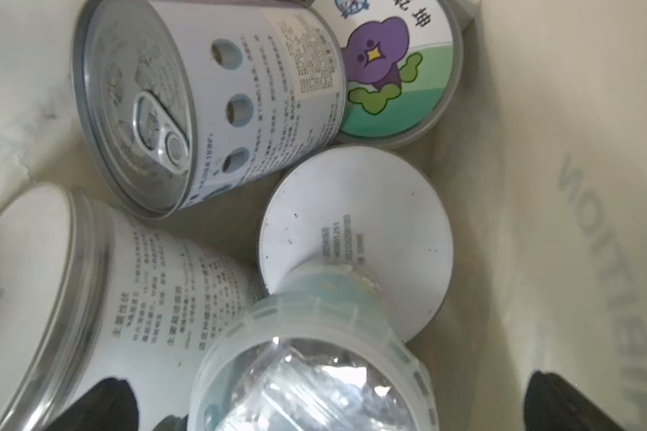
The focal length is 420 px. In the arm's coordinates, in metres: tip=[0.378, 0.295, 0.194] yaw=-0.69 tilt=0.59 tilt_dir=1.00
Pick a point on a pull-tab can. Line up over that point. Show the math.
Pull-tab can: pixel (207, 82)
Going straight down, the gripper lands at: (337, 375)
Gap right in the picture ≈ -0.042 m
Gap up in the picture ≈ 0.077 m
Picture right, in the arm's axes = (cos(yaw), sin(yaw)) = (cos(-0.69), sin(-0.69)) = (0.771, -0.637)
Picture up, in the arm's axes = (-sin(yaw), cos(yaw)) = (0.637, 0.771)
Move = gap right * picture right + gap up * picture up = -0.042 * (0.771, -0.637) + 0.077 * (0.637, 0.771) = (0.017, 0.086) m
Goal = tip + move = (0.378, 0.295) + (0.017, 0.086) = (0.395, 0.381) m
Length of the move = sqrt(0.017^2 + 0.086^2) = 0.088 m
Lined up before the move (within 0.02 m)? 0.088 >= 0.02, so no
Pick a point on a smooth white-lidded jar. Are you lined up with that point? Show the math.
Smooth white-lidded jar: pixel (83, 298)
Going straight down, the gripper lands at: (337, 375)
Gap right in the picture ≈ -0.078 m
Gap up in the picture ≈ 0.014 m
Picture right, in the arm's axes = (cos(yaw), sin(yaw)) = (cos(-0.69), sin(-0.69)) = (0.771, -0.637)
Picture up, in the arm's axes = (-sin(yaw), cos(yaw)) = (0.637, 0.771)
Move = gap right * picture right + gap up * picture up = -0.078 * (0.771, -0.637) + 0.014 * (0.637, 0.771) = (-0.051, 0.060) m
Goal = tip + move = (0.378, 0.295) + (-0.051, 0.060) = (0.327, 0.355) m
Length of the move = sqrt((-0.051)^2 + 0.060^2) = 0.079 m
Lined up (within 0.02 m)? 0.079 >= 0.02, so no
